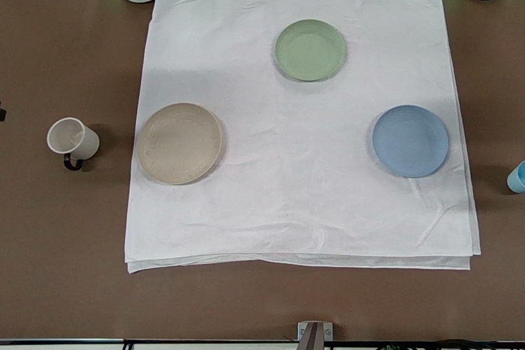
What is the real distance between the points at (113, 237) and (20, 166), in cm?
33.3
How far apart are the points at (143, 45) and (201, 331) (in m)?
0.796
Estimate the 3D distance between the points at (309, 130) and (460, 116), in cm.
41.0
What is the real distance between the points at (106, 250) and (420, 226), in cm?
77.5
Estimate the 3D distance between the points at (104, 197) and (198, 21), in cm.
56.2
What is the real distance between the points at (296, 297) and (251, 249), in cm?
15.4
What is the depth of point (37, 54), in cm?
123.6
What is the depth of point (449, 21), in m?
1.255
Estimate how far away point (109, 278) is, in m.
1.012
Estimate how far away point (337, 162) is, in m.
1.098
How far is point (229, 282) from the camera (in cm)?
100.5
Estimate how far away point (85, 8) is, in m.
1.291
